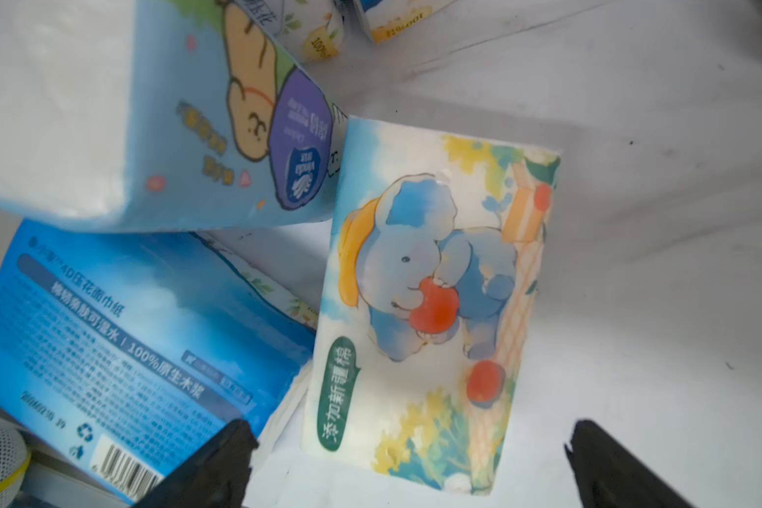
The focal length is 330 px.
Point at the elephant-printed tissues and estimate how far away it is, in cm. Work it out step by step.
Pixel: (434, 304)
Edge pixels: (398, 476), (455, 135)
Size in the image = sqrt((455 - 398)^2 + (476 - 135)^2) = 346 px
Actual size: about 13.1 cm
Depth = focal length * actual size / size in the image = 330 * 13.1 / 346 = 12.5 cm
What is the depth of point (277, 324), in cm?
15.9
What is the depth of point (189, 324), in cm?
13.5
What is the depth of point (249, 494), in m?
0.206
